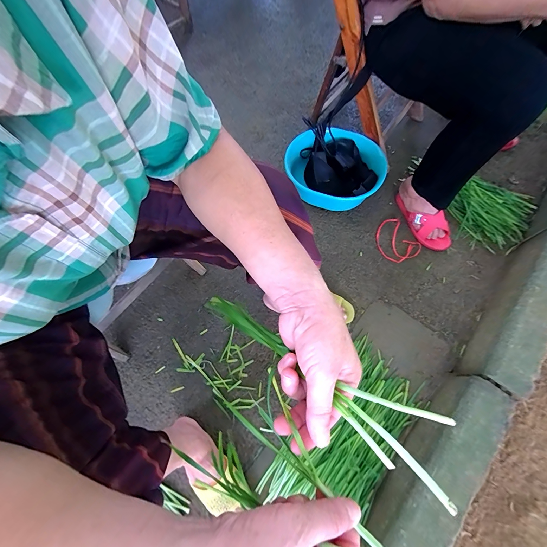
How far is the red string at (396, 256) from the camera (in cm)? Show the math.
Edge pixels: (382, 221), (413, 258)
Physical size ≈ 15.4 cm
Size in pixels = sqrt((413 - 382)^2 + (258 - 221)^2) = 48 px
Focal length ≈ 260 px
Depth = focal length * physical size / size in pixels = 260 * 15.4 / 48 = 83.4 cm
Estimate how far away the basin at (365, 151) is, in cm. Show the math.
Edge pixels: (284, 168), (388, 168)
Physical size ≈ 34.7 cm
Size in pixels = 388 - 284 = 104 px
Depth = focal length * physical size / size in pixels = 260 * 34.7 / 104 = 86.8 cm
